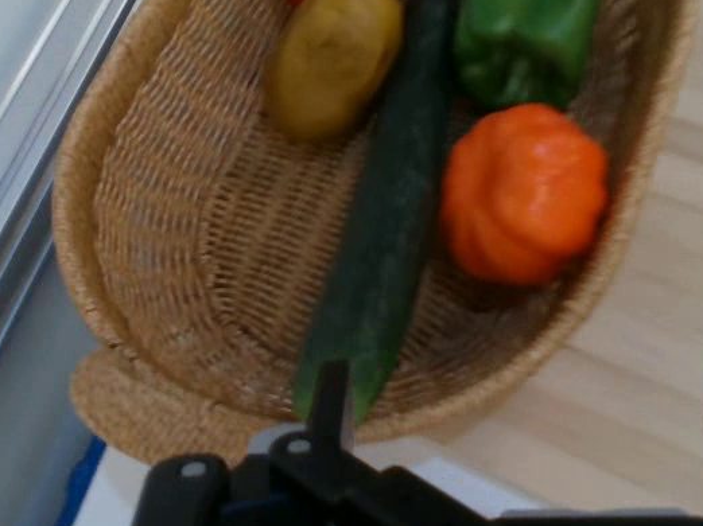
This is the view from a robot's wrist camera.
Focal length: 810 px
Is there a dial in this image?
No

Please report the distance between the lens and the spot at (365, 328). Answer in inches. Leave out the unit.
12.4

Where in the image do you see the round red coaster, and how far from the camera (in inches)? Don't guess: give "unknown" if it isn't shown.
unknown

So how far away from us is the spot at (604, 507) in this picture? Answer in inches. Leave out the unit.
14.3

